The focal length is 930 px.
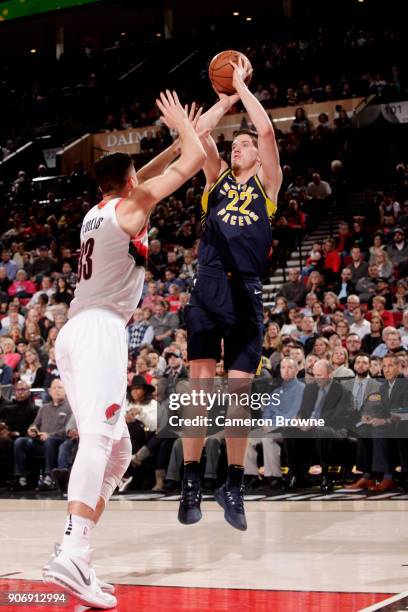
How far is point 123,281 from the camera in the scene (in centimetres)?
477

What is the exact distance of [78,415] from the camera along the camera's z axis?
179 inches

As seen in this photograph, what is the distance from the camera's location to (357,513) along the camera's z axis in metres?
8.06

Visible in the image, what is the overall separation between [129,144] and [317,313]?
524 inches

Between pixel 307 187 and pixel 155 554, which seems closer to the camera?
pixel 155 554

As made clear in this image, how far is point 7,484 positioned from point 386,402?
16.0 ft

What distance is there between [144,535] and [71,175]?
17.5 meters

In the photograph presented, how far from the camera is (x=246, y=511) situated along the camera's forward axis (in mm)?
8422

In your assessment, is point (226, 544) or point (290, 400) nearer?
point (226, 544)

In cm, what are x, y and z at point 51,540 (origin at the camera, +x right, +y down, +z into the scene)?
(-113, 174, 689)

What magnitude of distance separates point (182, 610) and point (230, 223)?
259 centimetres

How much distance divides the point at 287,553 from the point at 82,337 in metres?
2.24

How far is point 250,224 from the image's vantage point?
595 centimetres

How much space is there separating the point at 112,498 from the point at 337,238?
287 inches

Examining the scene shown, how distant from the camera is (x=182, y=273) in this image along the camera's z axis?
15531mm

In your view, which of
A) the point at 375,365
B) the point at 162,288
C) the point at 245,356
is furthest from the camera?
the point at 162,288

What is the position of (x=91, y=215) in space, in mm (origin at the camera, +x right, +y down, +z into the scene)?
(-582, -468, 4809)

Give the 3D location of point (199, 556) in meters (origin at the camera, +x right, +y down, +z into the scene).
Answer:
(-0.03, 1.60, 5.92)

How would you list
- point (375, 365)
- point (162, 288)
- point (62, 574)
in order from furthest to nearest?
point (162, 288) → point (375, 365) → point (62, 574)

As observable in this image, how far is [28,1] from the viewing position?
76.7 feet

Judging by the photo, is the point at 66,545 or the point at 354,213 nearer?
the point at 66,545

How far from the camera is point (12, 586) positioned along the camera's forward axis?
16.0 feet

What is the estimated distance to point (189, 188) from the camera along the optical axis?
19516mm
